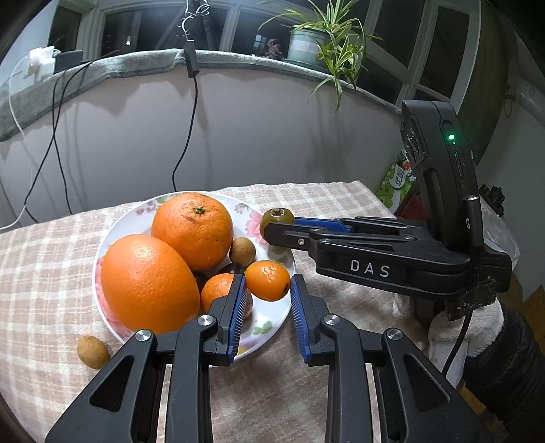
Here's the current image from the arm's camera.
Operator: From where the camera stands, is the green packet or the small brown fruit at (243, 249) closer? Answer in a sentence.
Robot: That would be the small brown fruit.
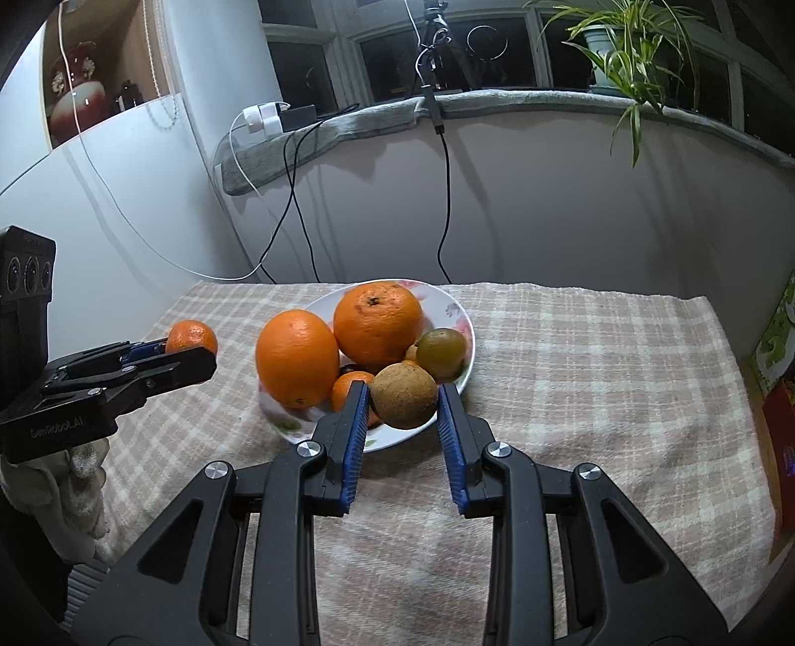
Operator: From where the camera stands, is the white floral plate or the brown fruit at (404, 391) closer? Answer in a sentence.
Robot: That would be the brown fruit.
